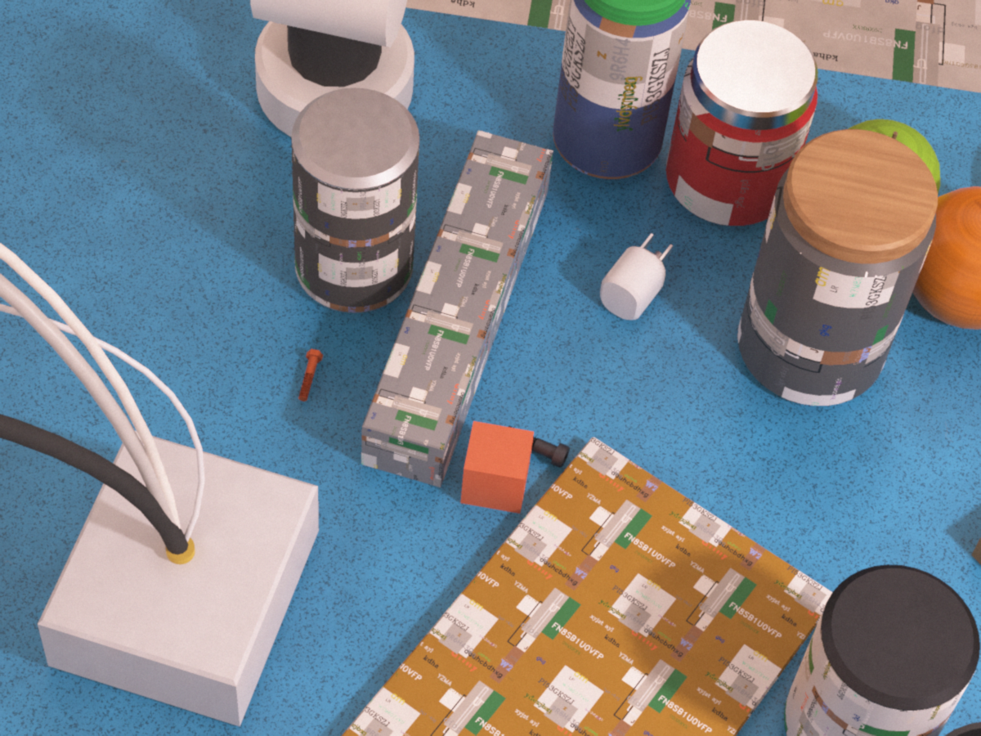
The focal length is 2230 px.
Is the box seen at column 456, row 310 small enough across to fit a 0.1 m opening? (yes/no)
Yes.
